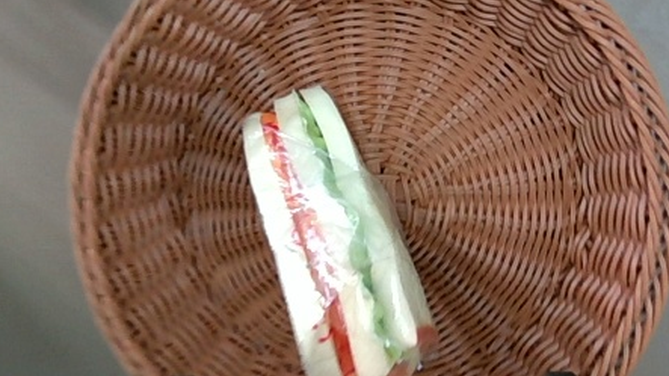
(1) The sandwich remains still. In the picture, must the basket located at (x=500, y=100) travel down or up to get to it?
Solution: down
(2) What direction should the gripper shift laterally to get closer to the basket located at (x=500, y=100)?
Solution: right
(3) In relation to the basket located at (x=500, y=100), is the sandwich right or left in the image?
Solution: left
